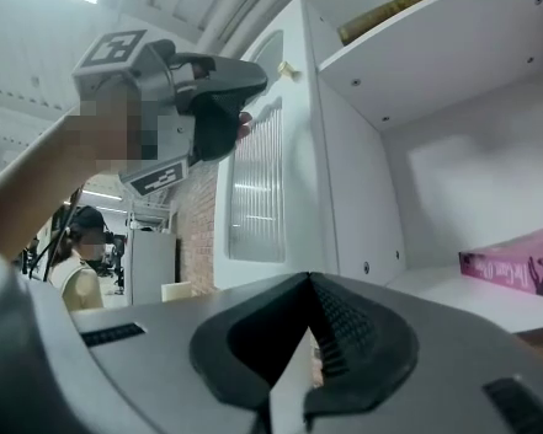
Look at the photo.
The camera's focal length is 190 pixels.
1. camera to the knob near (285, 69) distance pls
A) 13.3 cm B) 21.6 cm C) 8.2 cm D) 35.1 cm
B)
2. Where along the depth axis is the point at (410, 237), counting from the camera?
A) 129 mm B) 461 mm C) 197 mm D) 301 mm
D)
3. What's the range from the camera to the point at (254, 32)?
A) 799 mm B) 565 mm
A)
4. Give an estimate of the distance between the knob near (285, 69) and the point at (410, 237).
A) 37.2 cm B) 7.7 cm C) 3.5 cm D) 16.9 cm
A)
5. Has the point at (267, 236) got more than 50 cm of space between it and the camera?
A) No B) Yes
A)
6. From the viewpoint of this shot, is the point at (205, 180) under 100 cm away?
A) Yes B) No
B)
